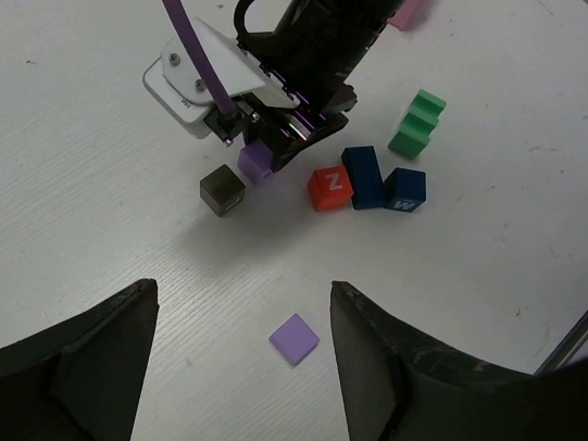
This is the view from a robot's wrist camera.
- Is the claw currently positioned right of the blue block at pixel (x=360, y=162)? Reply YES or NO.
- NO
- Going by the picture alone, is the red block at pixel (x=332, y=191) up or down from the lilac block at pixel (x=295, y=340)? One word.
- up
- Is the red block at pixel (x=332, y=191) situated to the left of the gripper? Reply YES or NO.
- NO
- Must the gripper travel right to line up horizontally with the lilac block at pixel (x=295, y=340), which stays where it is? Reply YES or NO.
- YES
